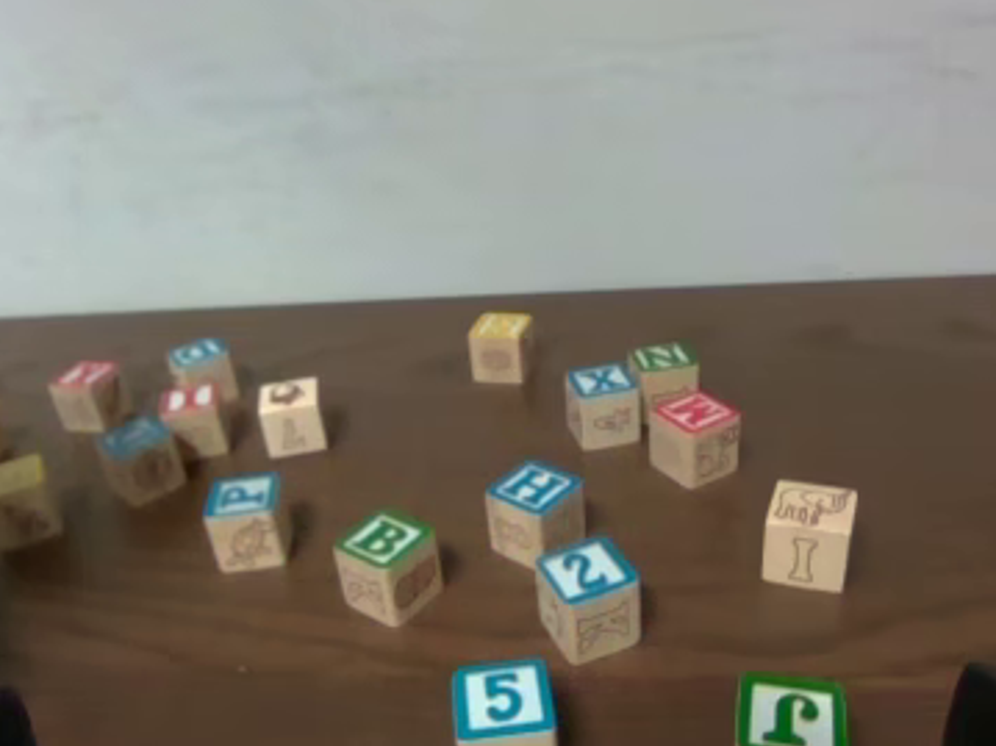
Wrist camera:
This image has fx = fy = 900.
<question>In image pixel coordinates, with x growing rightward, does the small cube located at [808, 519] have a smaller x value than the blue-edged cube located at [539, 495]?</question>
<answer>no</answer>
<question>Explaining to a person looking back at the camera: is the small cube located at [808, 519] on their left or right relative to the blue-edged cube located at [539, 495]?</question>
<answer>left</answer>
